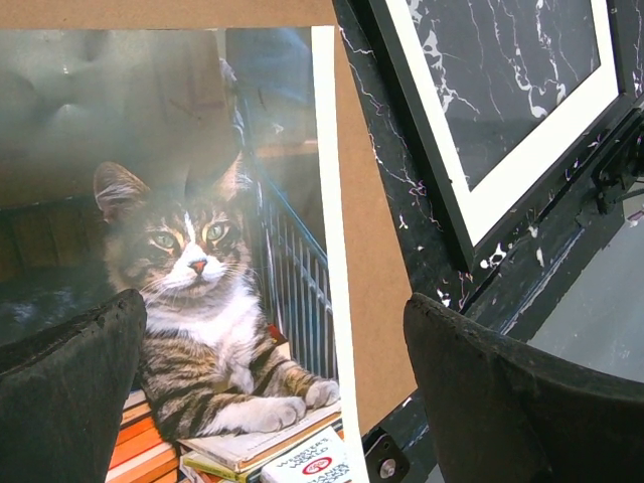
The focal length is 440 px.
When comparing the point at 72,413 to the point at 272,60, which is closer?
the point at 72,413

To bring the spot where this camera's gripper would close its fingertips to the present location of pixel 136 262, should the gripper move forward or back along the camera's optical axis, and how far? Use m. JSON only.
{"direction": "forward", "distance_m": 0.110}

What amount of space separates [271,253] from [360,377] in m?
0.15

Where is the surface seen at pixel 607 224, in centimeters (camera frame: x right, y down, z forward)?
(38.1, -2.2, 61.8)

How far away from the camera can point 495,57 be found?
425 mm

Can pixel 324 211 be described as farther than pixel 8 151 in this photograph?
Yes

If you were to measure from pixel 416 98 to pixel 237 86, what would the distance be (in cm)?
15.2

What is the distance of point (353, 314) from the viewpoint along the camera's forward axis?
372 millimetres

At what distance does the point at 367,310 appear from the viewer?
38.1 cm

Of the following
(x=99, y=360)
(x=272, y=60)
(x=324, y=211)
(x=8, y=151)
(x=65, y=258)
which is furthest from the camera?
(x=324, y=211)

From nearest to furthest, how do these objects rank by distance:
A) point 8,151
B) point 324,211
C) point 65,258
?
point 8,151
point 65,258
point 324,211

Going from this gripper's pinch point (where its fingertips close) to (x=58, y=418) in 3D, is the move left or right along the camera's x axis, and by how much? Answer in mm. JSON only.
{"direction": "left", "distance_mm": 38}

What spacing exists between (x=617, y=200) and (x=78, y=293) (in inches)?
25.60

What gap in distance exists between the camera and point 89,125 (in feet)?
0.76

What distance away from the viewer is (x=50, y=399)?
0.08 m

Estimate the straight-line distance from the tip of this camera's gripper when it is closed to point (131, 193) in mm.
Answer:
149

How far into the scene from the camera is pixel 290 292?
0.33 metres

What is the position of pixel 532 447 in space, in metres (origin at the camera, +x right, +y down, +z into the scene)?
(0.036, 0.035, 0.077)

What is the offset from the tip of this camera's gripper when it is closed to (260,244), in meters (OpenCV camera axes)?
(-0.028, -0.017, 0.160)

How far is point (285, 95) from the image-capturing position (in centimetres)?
30.0

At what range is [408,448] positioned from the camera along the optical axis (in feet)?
1.48

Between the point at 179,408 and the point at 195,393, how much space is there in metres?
0.01

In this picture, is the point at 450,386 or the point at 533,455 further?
the point at 450,386

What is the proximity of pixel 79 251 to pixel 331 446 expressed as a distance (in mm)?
271

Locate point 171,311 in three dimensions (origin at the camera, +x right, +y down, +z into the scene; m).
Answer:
(-0.099, 0.046, 0.277)

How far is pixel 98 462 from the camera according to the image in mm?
106

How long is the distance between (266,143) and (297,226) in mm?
66
